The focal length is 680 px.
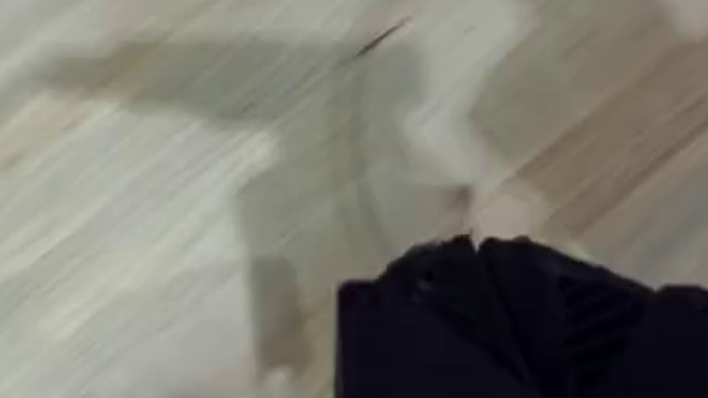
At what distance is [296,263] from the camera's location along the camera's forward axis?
12.43 inches

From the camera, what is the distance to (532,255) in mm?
182

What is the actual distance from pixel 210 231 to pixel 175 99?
6.2 cm

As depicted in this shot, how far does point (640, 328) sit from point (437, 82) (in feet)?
0.617

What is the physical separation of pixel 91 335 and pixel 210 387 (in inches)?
2.33

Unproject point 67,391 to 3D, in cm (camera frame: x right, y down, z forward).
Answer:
(-13.0, 8.7, 30.0)

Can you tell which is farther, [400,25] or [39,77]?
[400,25]

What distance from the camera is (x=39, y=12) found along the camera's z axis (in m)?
0.289

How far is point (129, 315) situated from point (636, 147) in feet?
0.848

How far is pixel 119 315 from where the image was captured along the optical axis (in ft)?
0.991

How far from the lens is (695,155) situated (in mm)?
351

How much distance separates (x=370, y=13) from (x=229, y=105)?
78 millimetres

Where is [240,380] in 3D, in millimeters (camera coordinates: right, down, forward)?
(-53, 85, 314)

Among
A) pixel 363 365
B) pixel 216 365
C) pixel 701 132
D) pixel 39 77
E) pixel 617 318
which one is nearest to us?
pixel 363 365

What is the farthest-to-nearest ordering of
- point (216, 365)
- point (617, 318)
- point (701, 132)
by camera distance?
point (701, 132) > point (216, 365) > point (617, 318)

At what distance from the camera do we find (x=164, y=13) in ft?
0.982

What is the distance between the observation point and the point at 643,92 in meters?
0.344

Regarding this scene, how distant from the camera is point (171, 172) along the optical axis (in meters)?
0.303

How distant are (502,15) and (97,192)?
20.7cm

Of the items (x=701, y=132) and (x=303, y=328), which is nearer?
(x=303, y=328)

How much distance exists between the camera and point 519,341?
0.519 feet

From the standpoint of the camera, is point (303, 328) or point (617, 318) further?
point (303, 328)

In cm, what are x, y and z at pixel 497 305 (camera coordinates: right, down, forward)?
(3.5, 2.6, 16.9)
